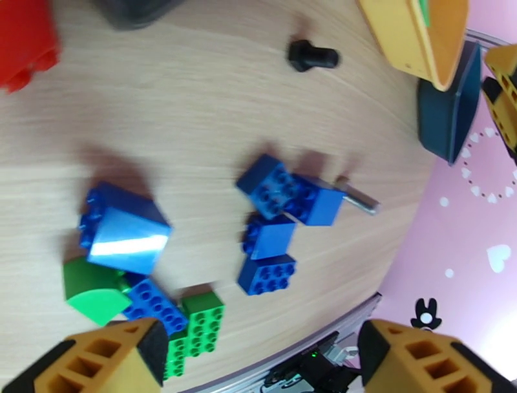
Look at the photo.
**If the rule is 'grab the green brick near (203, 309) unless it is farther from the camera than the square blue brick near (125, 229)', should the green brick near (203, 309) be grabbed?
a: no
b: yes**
a

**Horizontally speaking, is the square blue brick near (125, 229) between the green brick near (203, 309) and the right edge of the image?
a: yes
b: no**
b

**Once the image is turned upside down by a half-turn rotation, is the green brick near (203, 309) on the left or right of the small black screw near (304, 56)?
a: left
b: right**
b

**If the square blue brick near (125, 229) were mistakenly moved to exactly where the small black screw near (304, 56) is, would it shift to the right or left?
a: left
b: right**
b

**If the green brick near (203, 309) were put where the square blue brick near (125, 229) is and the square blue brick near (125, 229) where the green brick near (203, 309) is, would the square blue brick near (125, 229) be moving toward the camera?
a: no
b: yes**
a

